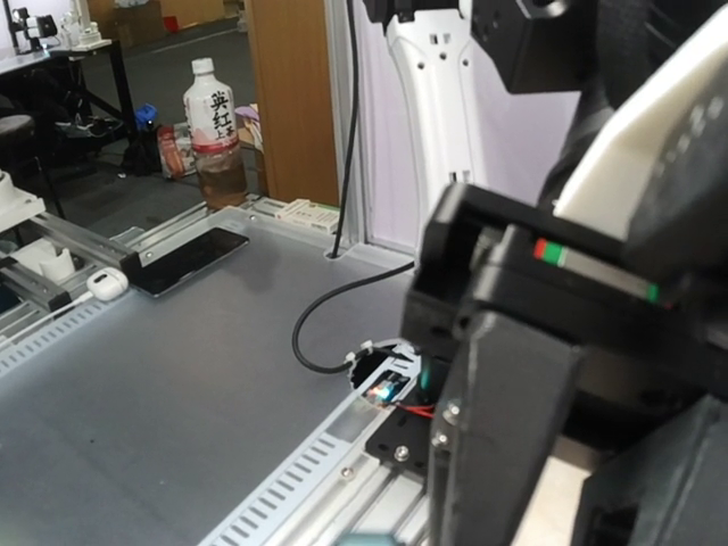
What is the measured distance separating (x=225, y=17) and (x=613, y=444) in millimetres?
7264

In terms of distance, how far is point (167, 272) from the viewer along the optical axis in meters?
0.723

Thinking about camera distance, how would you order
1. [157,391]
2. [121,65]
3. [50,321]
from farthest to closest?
[121,65], [50,321], [157,391]

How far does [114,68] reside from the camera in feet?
10.087

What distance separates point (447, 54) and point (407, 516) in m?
0.345

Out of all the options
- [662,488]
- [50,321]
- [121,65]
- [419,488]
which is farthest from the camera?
[121,65]

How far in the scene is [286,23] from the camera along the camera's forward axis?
1375mm

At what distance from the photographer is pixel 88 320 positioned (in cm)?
65.2

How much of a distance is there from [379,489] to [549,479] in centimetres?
13.7

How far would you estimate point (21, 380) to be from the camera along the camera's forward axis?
564 millimetres

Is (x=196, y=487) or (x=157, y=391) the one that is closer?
(x=196, y=487)

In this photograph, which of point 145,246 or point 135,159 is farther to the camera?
point 135,159

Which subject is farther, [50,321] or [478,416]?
[50,321]

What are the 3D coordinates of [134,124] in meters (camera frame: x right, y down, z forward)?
(-1.343, -0.893, 3.304)

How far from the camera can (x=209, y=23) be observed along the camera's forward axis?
641.6cm

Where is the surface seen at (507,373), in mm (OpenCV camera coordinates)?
(27, 18, 103)

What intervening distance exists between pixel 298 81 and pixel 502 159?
0.946 m

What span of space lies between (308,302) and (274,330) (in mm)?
61

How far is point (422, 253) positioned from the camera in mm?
129

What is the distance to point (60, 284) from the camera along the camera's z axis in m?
0.732

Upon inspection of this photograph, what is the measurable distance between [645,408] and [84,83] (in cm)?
381.6

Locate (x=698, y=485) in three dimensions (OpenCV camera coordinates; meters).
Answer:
(0.061, 0.038, 0.091)

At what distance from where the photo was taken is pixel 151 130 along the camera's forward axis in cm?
337.9
